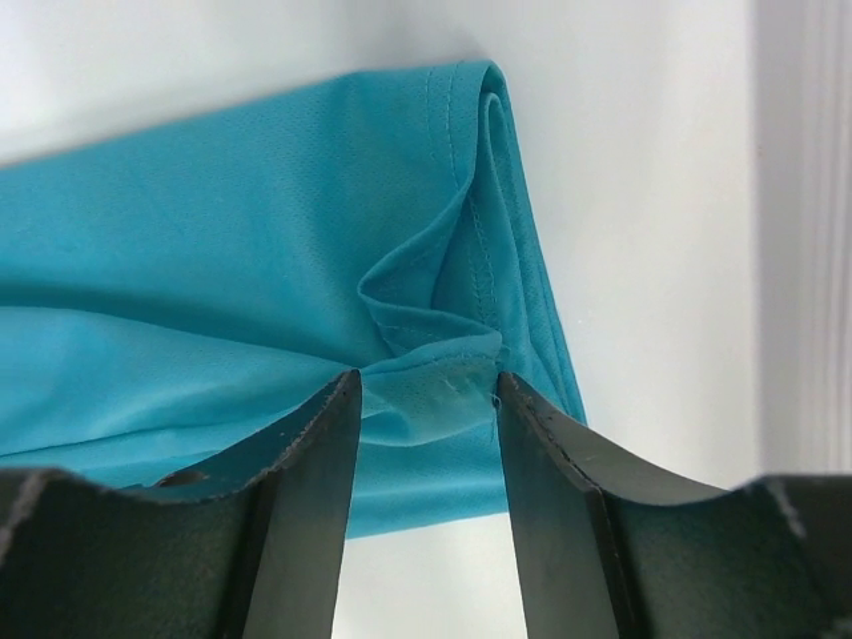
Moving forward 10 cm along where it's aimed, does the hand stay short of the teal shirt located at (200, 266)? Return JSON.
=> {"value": false}
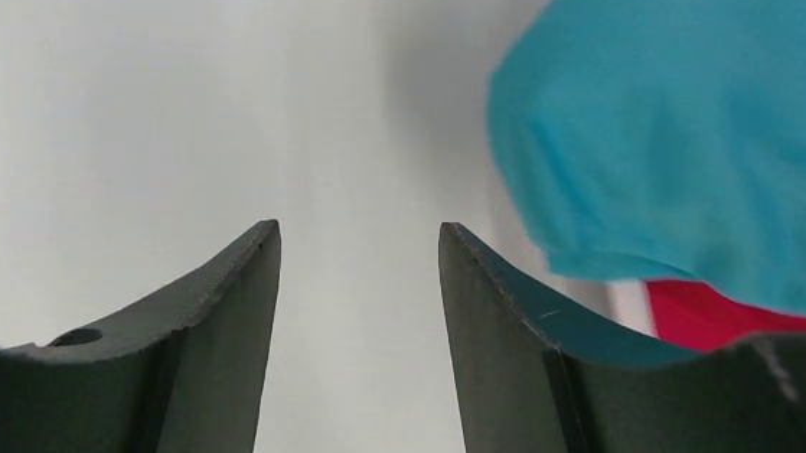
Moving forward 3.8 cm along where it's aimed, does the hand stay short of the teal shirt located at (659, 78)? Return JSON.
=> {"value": true}
